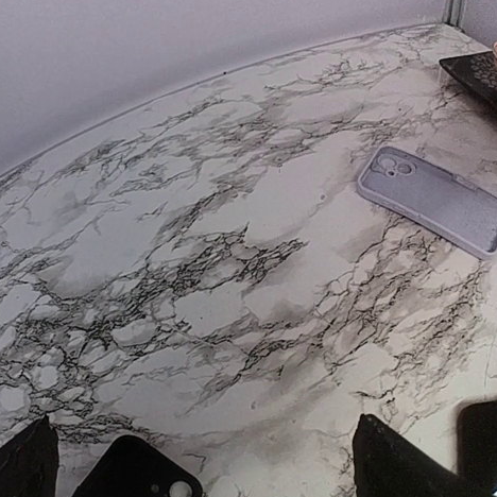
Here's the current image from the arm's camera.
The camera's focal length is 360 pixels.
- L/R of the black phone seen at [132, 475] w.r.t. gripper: Left.
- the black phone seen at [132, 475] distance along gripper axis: 74 millimetres.
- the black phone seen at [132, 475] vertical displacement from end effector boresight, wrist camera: 147 millimetres down.
